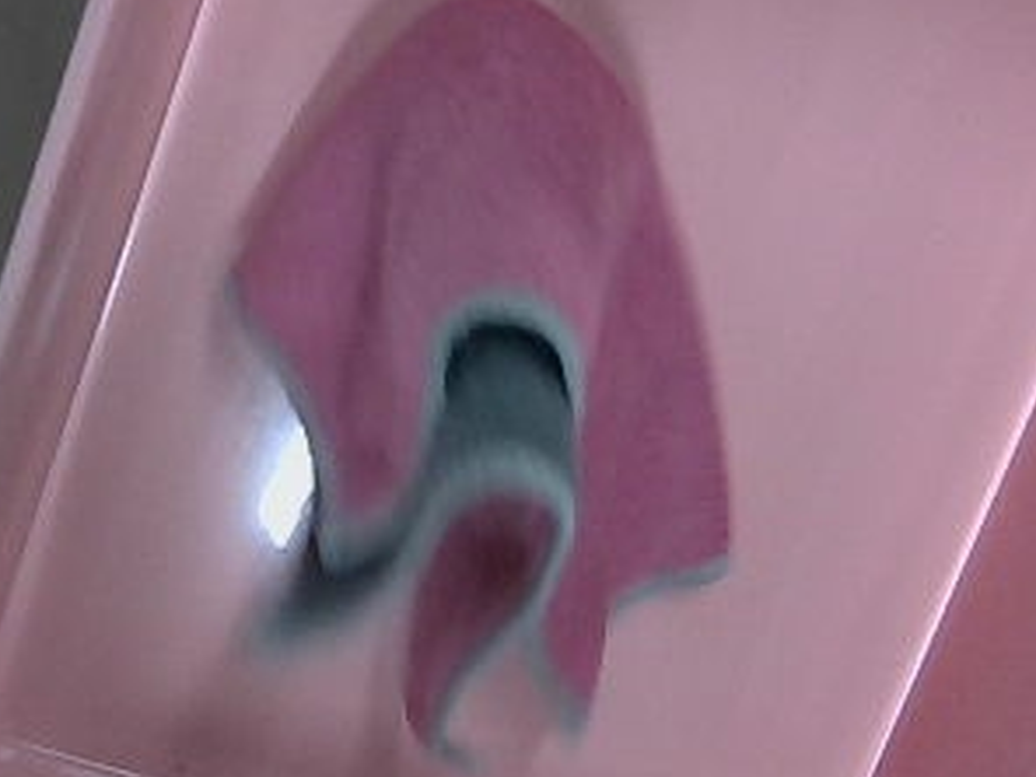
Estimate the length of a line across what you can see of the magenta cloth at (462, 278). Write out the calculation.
True span: about 16.9 cm
Edges: (393, 44), (587, 702)
Apparent span = sqrt((587 - 393)^2 + (702 - 44)^2) = 686 px
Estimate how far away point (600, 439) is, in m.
0.377
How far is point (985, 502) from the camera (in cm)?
39.8
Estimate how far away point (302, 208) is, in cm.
36.7
